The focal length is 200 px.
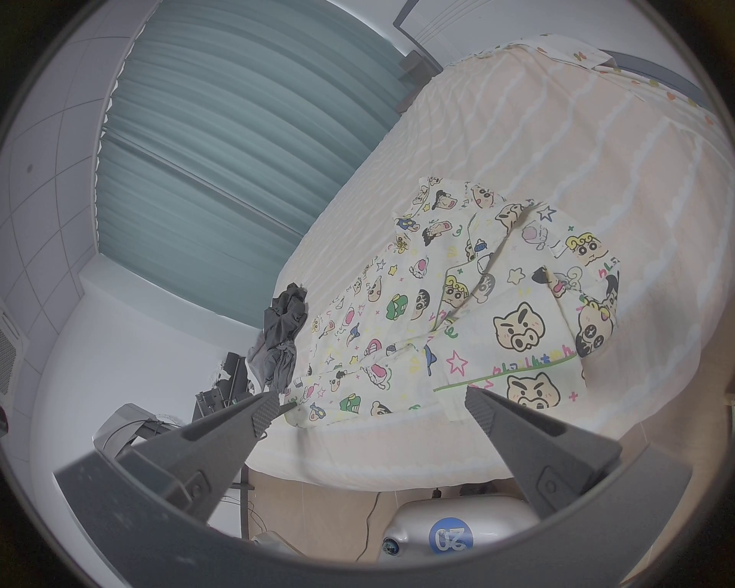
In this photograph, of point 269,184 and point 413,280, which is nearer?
point 413,280

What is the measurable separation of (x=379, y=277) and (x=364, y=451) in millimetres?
323

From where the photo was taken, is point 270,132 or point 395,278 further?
point 270,132

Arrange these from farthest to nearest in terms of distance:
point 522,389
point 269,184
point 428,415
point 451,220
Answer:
point 269,184
point 451,220
point 428,415
point 522,389

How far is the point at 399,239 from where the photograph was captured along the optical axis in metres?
0.396

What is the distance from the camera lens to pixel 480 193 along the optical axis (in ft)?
0.882

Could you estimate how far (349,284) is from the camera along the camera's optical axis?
52.7 centimetres

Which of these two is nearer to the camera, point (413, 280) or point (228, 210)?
point (413, 280)

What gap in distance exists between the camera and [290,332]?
695 mm

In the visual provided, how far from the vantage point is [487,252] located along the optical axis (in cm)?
23.7

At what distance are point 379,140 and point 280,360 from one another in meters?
1.620

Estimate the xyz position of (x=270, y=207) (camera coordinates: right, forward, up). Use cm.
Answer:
(-85.2, 155.6, 76.4)

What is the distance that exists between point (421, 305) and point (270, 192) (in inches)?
67.61

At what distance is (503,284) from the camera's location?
0.704 ft

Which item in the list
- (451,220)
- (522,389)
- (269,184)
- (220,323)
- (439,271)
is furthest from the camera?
(220,323)

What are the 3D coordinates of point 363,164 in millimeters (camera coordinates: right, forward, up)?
(-21, 1071, 782)

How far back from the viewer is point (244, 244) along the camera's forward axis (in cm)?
174.2

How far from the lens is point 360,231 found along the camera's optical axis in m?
0.634

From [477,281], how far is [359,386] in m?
0.251

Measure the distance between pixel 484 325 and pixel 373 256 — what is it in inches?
13.71

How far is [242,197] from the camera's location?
56.69 inches

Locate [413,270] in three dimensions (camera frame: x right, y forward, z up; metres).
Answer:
(0.085, 0.360, 0.045)

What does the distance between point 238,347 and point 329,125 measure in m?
2.632
